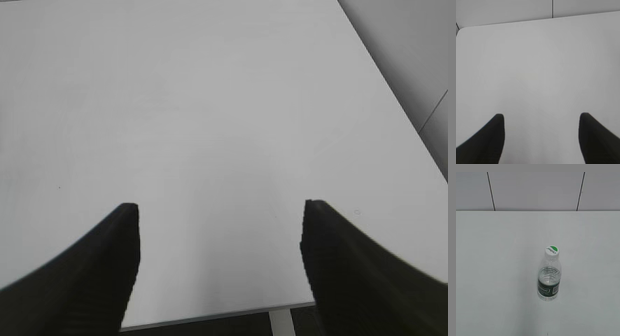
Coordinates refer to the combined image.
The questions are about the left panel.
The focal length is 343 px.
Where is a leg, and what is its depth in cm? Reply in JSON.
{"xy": [281, 323], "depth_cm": 33.7}
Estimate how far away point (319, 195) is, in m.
0.392
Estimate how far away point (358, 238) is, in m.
0.091
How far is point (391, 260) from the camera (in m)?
0.081
